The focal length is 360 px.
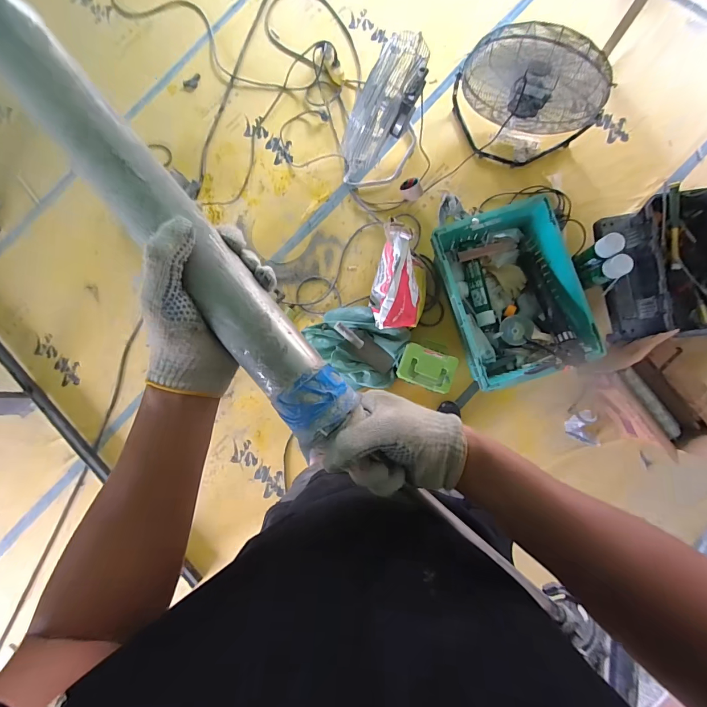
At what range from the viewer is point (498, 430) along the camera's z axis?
1.524 m

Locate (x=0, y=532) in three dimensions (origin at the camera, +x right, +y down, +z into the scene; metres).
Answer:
(-1.568, 0.797, 1.589)

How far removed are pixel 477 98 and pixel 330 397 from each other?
1.483 meters

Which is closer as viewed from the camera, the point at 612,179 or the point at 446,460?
the point at 446,460

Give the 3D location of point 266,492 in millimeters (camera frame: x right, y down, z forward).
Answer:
(-350, 563, 1443)

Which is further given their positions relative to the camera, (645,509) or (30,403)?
(30,403)

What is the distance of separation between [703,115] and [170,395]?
7.111 ft

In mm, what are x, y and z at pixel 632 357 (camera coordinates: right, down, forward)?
(885, 13, 1134)

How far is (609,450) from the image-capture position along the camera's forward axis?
133.1 cm

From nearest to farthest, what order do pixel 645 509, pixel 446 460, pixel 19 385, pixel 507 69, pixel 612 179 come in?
pixel 446 460 < pixel 507 69 < pixel 645 509 < pixel 612 179 < pixel 19 385

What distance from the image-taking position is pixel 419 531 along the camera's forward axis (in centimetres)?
33.5

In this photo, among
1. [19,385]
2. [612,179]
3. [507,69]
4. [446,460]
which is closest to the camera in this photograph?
[446,460]

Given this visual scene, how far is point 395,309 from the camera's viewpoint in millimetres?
1048

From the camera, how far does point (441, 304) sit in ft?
4.762

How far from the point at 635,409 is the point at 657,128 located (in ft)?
3.671

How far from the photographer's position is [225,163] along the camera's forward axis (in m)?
1.542

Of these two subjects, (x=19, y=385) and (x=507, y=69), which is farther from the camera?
(x=19, y=385)

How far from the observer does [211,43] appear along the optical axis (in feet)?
5.105

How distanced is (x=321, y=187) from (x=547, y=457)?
1428 mm

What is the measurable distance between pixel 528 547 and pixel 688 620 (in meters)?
0.106

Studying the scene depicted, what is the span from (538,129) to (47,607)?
5.677 ft

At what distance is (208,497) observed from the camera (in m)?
1.454

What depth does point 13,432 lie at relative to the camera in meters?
1.579
